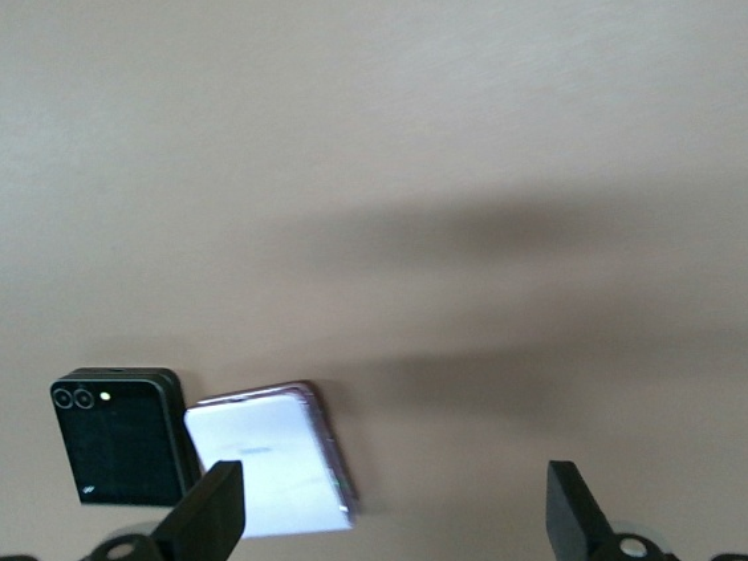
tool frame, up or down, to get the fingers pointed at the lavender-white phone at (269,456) Down
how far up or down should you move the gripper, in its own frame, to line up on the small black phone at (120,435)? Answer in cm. 3.7 cm down
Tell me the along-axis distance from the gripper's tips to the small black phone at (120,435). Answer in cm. 12.2 cm
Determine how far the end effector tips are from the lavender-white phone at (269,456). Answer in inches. 5.4 in
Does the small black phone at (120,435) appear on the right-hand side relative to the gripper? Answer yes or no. No
